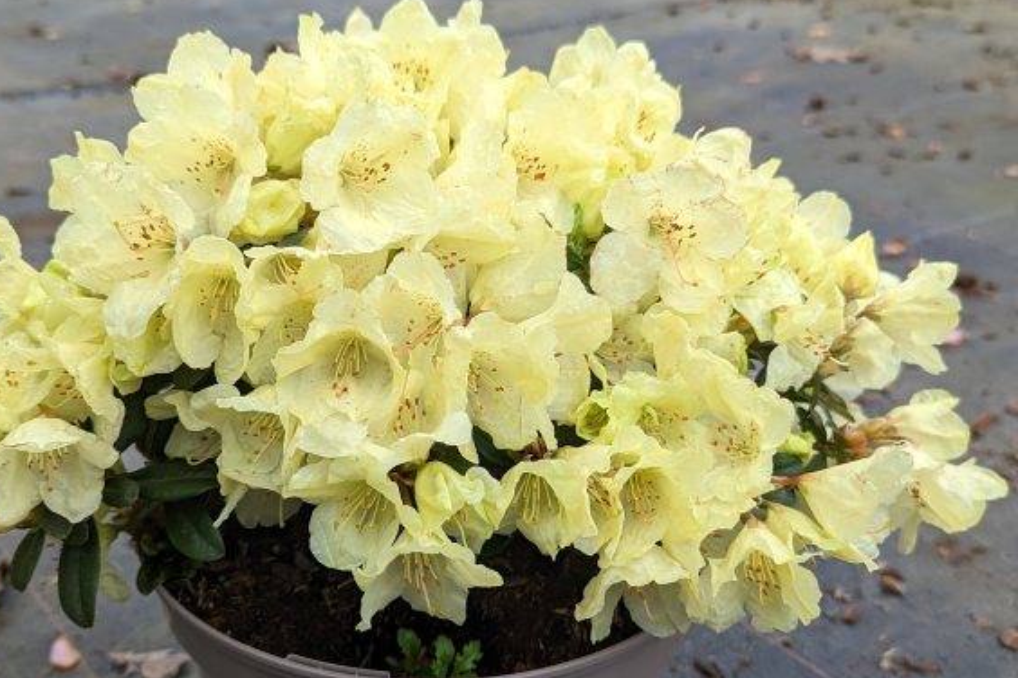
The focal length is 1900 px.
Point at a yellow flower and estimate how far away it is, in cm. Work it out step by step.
Pixel: (201, 128)
Endpoints: (188, 35), (219, 235)
Size in pixels = sqrt((219 - 188)^2 + (235 - 35)^2) = 202 px
True size: about 7.8 cm
Depth = focal length * true size / size in pixels = 1900 * 7.8 / 202 = 73.4 cm
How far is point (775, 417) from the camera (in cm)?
72.6
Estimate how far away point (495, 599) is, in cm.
83.1
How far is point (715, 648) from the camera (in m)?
1.176
